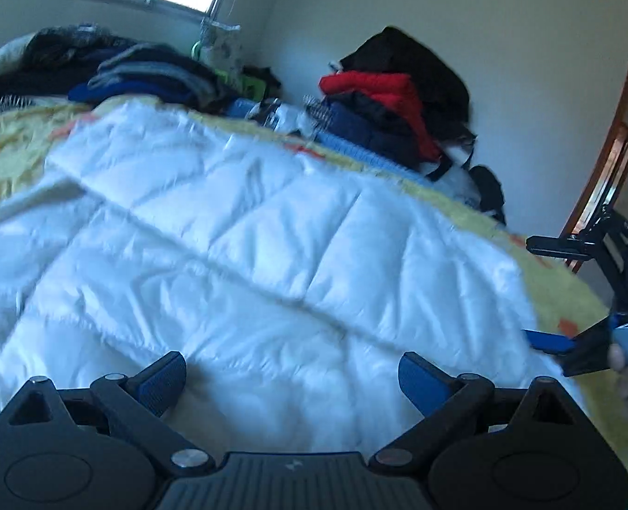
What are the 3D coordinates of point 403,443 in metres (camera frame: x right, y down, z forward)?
(0.019, 0.038, 0.063)

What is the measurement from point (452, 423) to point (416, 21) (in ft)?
8.33

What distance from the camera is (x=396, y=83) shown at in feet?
4.82

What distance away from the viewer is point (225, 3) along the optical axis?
1.98m

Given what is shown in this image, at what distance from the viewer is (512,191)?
1927 mm

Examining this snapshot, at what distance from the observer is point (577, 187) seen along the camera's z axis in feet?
5.64

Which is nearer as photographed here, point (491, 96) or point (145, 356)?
point (145, 356)

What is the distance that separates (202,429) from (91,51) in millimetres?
893

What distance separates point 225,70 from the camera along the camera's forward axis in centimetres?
188.2

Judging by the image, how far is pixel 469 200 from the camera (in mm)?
1690

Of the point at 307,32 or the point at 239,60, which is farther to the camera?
the point at 307,32

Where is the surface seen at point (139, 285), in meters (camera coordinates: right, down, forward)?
(-0.090, 0.015, 0.164)

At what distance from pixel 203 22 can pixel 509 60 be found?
189.3cm

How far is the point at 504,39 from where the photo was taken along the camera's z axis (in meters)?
1.67

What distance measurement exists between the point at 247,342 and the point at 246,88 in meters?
2.36

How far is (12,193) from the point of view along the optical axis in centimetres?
20.0

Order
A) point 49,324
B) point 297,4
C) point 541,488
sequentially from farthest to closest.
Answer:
point 297,4 → point 49,324 → point 541,488

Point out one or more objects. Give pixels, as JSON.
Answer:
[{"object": "white quilted garment", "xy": [222, 251]}]
